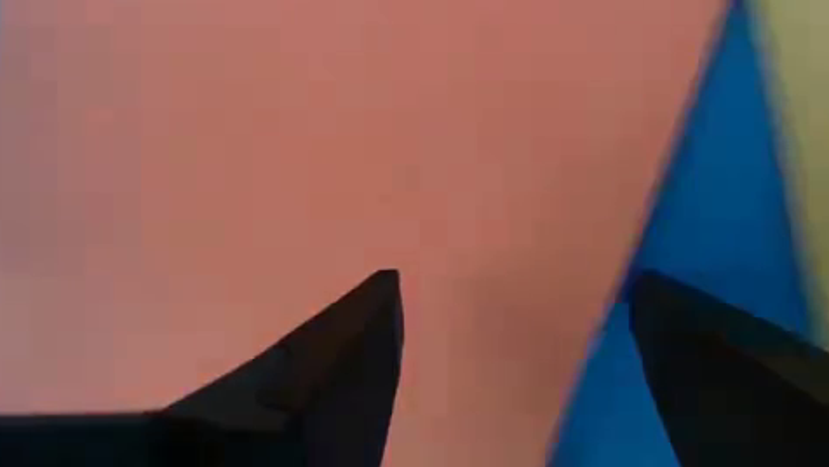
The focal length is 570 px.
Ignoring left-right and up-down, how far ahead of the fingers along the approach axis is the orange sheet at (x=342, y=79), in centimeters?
About 5.3 cm, forward only.
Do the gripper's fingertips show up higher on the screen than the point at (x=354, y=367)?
Yes.
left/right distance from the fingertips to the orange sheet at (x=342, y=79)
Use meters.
Maybe 0.045 m left.
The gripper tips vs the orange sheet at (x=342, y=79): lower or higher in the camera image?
In the camera image, the gripper tips appear lower than the orange sheet at (x=342, y=79).
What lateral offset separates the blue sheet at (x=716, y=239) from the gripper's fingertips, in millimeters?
Roughly 37 mm right for the blue sheet at (x=716, y=239).
